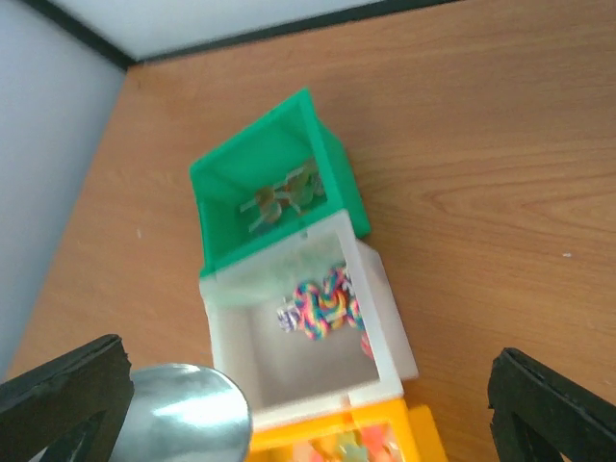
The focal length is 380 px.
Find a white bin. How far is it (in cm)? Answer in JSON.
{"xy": [294, 377], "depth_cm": 33.1}
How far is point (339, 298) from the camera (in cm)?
30.9
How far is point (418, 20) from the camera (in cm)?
36.8
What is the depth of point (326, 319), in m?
0.314
